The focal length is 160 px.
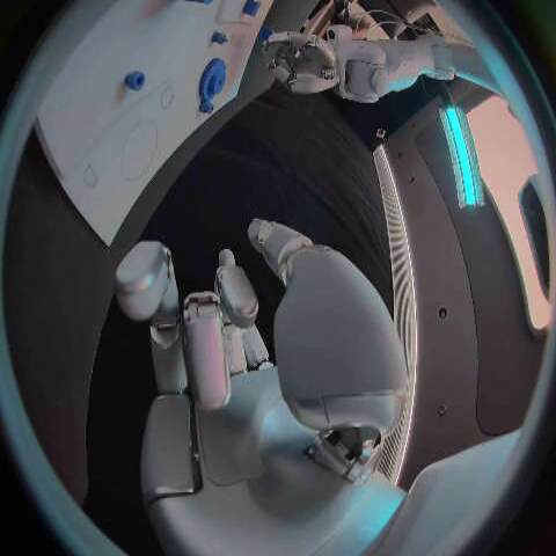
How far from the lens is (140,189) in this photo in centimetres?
16.2

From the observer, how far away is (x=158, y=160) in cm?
16.9

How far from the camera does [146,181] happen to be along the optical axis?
0.548 ft

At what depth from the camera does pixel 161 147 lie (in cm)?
16.0

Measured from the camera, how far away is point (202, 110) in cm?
19.7

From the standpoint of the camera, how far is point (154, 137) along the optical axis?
13.4 centimetres

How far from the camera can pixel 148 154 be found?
14.1cm

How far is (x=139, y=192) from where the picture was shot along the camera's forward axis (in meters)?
0.162

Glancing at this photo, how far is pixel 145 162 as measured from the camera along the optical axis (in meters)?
0.143
